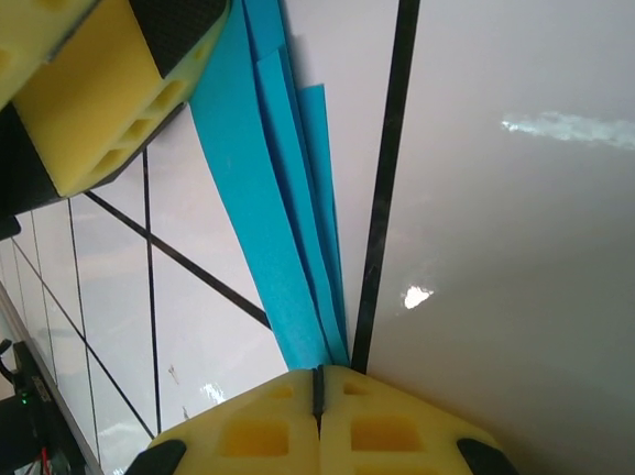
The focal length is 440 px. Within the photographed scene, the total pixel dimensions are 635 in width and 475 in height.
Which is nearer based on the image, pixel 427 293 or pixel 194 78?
pixel 427 293

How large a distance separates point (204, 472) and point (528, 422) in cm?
4.7

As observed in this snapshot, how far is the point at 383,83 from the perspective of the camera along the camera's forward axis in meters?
0.072

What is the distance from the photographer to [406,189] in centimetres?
7.3

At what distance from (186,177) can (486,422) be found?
9.9 centimetres

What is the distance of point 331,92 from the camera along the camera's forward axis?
80mm

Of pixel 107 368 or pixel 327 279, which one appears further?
pixel 107 368

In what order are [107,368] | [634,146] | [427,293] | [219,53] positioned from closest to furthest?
[634,146], [427,293], [219,53], [107,368]

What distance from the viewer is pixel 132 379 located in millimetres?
203

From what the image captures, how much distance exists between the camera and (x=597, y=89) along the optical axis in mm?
51

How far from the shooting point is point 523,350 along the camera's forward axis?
64 mm

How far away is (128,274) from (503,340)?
0.512ft

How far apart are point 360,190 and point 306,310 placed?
0.102 ft

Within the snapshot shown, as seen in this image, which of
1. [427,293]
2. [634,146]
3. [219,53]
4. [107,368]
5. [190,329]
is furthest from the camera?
[107,368]

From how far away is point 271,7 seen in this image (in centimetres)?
8.5

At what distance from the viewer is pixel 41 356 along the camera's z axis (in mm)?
402

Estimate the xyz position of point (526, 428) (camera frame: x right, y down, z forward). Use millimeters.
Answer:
(31, 29, 66)

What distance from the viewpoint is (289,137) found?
8.9 cm

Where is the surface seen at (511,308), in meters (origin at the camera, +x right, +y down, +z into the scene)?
(0.028, 0.010, 0.064)

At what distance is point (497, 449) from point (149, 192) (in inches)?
5.07

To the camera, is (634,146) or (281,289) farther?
(281,289)

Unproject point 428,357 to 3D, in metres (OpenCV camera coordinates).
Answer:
(0.019, 0.021, 0.076)

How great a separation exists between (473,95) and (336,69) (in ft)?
0.090
